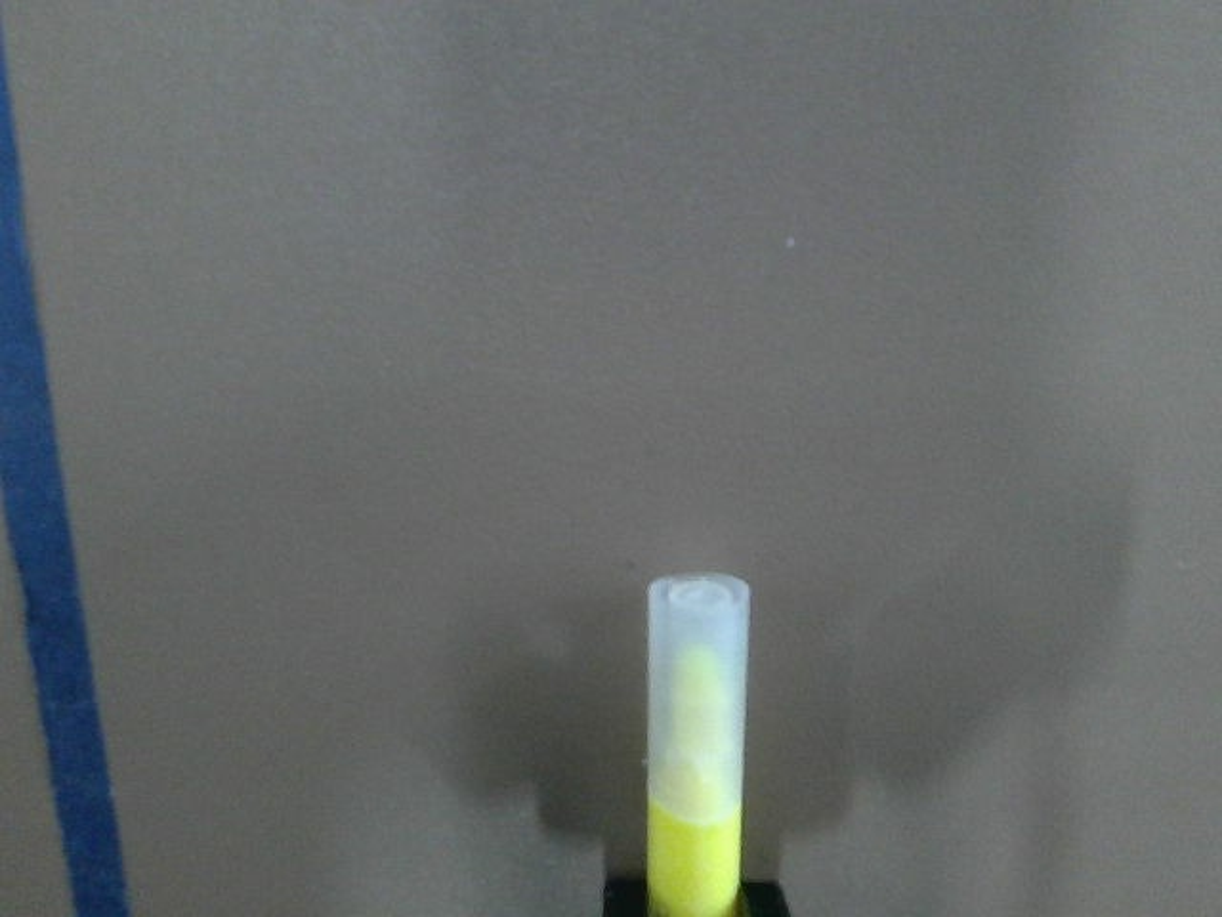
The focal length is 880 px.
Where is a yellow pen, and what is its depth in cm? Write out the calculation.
Location: (697, 763)
Edges: (648, 745), (743, 746)
Size in pixels = √((743 − 648)² + (746 − 745)²) = 95 px
Real size ≈ 1.5 cm
Depth = focal length × real size ÷ size in pixels = 880 × 1.5 ÷ 95 = 13.9 cm
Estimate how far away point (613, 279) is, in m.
0.134
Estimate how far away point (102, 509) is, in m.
0.140
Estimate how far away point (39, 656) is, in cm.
14.5
